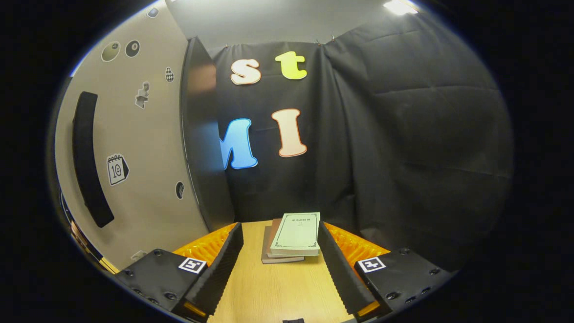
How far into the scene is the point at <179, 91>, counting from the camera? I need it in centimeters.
27.1 cm.
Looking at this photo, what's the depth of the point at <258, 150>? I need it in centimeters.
78.7 cm.
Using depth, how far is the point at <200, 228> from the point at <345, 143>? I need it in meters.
0.754 m.
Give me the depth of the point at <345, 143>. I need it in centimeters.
77.1 cm.
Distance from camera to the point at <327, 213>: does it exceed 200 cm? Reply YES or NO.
NO.
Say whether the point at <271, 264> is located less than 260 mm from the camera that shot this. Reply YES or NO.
NO.
